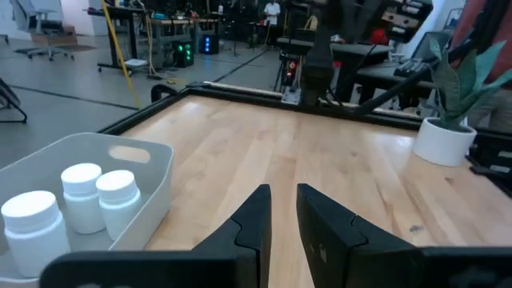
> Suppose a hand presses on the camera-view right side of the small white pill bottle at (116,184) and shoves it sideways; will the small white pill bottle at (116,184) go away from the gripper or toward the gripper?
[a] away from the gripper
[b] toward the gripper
[a]
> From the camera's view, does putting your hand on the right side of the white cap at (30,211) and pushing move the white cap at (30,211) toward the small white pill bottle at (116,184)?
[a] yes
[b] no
[b]
